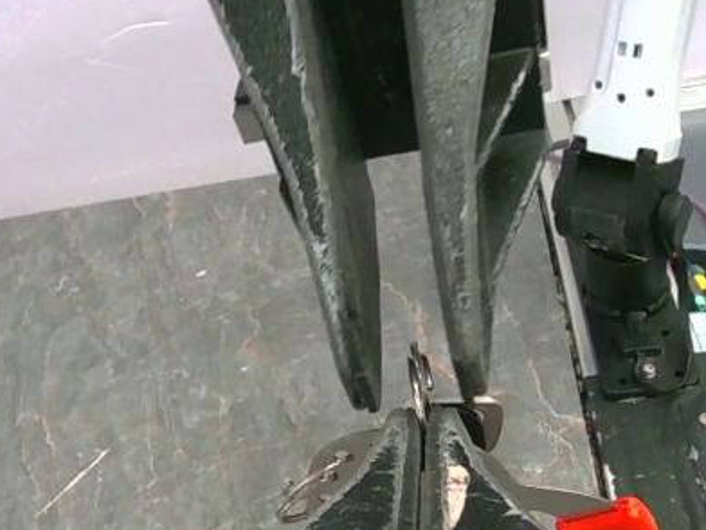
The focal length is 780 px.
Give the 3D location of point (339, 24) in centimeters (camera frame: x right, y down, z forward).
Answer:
(-0.2, -5.2, 17.5)

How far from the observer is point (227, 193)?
2.805ft

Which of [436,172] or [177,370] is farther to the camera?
[177,370]

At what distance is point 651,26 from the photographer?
466 millimetres

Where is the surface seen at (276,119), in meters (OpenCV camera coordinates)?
(-0.013, -0.025, 0.142)

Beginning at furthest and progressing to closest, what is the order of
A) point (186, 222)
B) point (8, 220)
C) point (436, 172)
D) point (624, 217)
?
point (8, 220)
point (186, 222)
point (624, 217)
point (436, 172)

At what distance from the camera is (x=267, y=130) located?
0.474 ft

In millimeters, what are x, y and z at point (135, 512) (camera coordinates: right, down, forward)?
(-157, 181, 571)

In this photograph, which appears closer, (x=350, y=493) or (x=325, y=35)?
(x=350, y=493)

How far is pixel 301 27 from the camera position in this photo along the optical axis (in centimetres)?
14.3

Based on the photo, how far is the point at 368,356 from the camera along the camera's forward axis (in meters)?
0.140

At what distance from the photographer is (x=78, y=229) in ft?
2.847

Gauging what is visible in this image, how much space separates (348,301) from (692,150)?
0.687 meters

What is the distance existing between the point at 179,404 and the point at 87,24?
1.328ft

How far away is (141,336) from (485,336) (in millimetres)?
620

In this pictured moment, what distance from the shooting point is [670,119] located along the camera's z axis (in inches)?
18.95

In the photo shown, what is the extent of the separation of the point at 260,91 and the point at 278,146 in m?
0.010

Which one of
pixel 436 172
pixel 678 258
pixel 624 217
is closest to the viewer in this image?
pixel 436 172

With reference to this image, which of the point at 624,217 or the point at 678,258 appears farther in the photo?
the point at 678,258

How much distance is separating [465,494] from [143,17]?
78.6cm

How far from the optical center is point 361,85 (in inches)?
7.28

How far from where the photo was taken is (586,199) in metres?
0.513

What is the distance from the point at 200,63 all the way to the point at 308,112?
28.61 inches
